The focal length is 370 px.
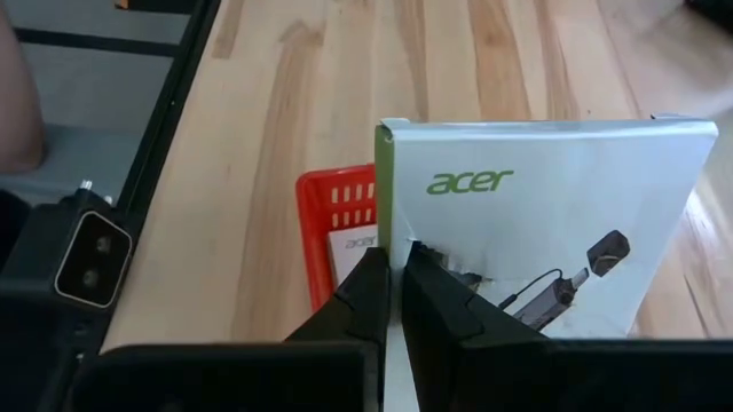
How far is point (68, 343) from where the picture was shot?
0.644ft

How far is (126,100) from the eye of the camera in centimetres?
95.7

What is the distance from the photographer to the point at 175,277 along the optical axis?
0.220m

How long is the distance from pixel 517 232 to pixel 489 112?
22.2 centimetres

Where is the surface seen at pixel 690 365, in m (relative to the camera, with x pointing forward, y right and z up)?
(0.035, 0.031, -0.015)

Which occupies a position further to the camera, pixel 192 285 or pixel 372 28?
pixel 372 28

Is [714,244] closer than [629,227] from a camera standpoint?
No

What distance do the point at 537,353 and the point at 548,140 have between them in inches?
2.65

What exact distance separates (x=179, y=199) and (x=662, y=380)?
0.255m

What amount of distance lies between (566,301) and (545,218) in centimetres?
3.4

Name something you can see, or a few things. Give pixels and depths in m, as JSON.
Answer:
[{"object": "white printed card", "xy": [356, 245], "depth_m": 0.205}]

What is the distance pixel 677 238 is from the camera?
26.3 centimetres

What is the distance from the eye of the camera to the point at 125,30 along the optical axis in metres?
1.069

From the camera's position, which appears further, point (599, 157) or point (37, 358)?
point (37, 358)

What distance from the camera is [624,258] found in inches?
4.44

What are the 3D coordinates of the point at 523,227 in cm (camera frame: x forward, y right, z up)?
(10.2, 4.4, -0.6)

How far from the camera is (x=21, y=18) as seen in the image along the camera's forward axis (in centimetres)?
105.6

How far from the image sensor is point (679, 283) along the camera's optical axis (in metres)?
0.248
